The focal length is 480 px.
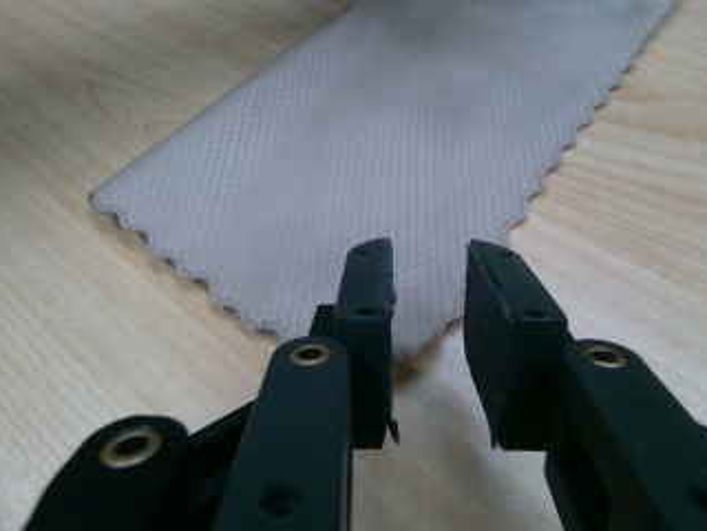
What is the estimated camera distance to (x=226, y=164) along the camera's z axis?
178 mm

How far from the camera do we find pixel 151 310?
5.75 inches

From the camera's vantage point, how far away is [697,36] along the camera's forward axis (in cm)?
19.6

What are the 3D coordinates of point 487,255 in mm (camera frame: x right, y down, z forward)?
(26, -2, 91)

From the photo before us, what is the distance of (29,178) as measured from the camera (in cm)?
18.7

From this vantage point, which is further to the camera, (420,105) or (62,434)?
(420,105)

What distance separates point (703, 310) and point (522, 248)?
0.05 m

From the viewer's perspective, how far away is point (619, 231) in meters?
0.14

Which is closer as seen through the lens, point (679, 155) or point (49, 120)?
point (679, 155)

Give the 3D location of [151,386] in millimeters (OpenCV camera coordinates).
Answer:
(-53, 32, 132)

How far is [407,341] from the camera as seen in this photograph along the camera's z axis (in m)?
0.13

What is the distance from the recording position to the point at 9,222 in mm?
174

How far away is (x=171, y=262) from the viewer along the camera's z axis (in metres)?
0.16

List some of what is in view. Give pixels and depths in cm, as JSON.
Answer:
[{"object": "cloth", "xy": [387, 167], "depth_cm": 17.0}]

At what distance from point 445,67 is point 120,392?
16.9 centimetres

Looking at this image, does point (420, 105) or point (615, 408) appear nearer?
point (615, 408)

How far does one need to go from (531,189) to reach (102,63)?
0.20 metres

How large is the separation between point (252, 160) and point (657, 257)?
13.8 centimetres
